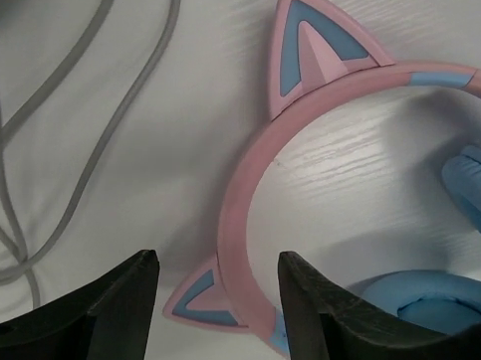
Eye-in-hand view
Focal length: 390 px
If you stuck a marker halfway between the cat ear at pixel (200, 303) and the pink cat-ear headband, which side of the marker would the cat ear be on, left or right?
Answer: Left.
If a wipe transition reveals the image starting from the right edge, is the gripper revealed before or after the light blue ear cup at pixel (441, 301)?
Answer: After.
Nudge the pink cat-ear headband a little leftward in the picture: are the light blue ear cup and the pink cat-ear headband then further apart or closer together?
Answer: Further apart.
